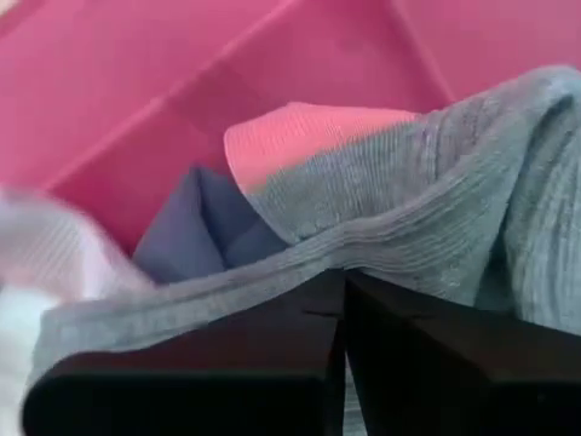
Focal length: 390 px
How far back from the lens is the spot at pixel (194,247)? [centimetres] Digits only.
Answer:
11.8
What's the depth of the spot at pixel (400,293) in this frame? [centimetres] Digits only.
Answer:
7.8
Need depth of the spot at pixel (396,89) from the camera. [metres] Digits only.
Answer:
0.120
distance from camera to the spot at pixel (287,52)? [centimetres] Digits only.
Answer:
11.7
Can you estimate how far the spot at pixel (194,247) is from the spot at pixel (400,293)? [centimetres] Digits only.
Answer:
6.4
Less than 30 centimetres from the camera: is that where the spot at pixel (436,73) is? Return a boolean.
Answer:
True
